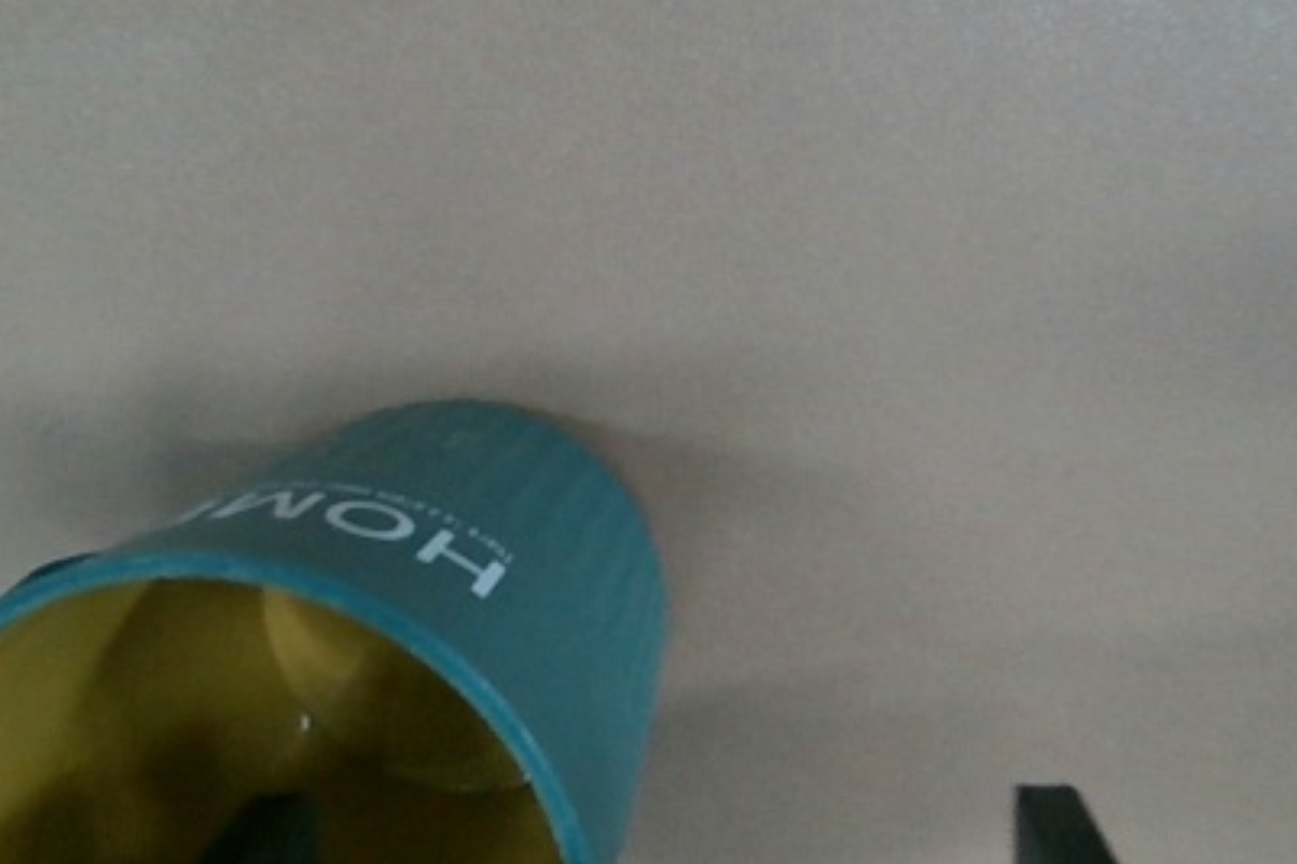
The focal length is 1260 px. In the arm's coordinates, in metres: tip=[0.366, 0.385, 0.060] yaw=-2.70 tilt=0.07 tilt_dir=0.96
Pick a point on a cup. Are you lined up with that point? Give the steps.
Cup: pixel (405, 629)
Going straight down, the gripper lands at: (705, 643)
Gap right in the picture ~ -0.024 m
Gap up in the picture ~ 0.037 m
Picture right, in the arm's axes = (cos(yaw), sin(yaw)) = (cos(-2.70), sin(-2.70)) = (-0.904, -0.427)
Picture up, in the arm's axes = (-sin(yaw), cos(yaw)) = (0.427, -0.904)
Move = gap right * picture right + gap up * picture up = -0.024 * (-0.904, -0.427) + 0.037 * (0.427, -0.904) = (0.037, -0.023) m
Goal = tip + move = (0.366, 0.385) + (0.037, -0.023) = (0.403, 0.362) m
Length of the move = sqrt(0.037**2 + (-0.023)**2) = 0.044 m
Lined up (within 0.02 m)? 0.044 >= 0.02, so no
